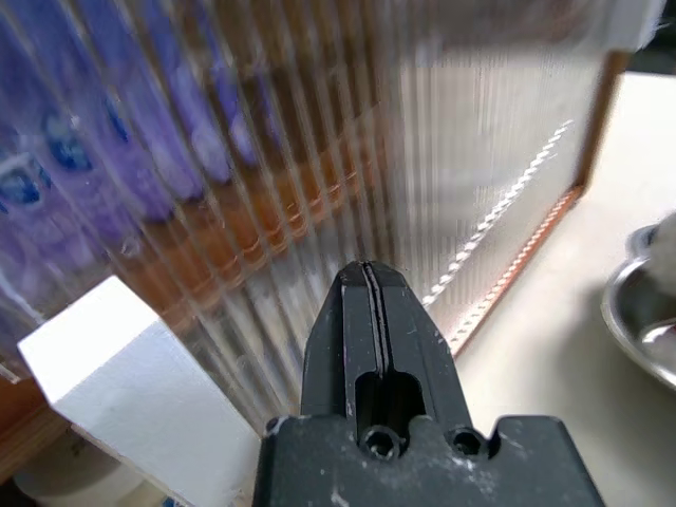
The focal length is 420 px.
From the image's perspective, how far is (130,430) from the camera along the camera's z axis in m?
0.07

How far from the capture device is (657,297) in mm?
236

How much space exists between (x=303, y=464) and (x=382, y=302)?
0.04m

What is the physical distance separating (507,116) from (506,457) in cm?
17.6

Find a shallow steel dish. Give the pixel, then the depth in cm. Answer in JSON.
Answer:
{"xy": [643, 327], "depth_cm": 23.0}

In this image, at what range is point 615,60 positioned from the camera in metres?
0.27

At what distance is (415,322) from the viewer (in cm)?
7.9

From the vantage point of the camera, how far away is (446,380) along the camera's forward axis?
6.8 centimetres

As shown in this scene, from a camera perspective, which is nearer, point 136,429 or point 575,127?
point 136,429

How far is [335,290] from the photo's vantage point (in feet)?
0.29

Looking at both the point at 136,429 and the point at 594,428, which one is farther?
the point at 594,428

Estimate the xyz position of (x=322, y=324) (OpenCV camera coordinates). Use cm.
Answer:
(-0.3, 1.4, 8.1)

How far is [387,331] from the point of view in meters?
0.08

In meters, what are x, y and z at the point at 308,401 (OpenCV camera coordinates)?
(-0.005, 0.024, 0.066)

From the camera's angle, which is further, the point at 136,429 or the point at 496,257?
the point at 496,257

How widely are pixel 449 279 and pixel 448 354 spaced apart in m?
0.14

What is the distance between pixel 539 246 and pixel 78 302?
31.2 cm

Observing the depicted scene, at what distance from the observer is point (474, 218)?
0.21 m
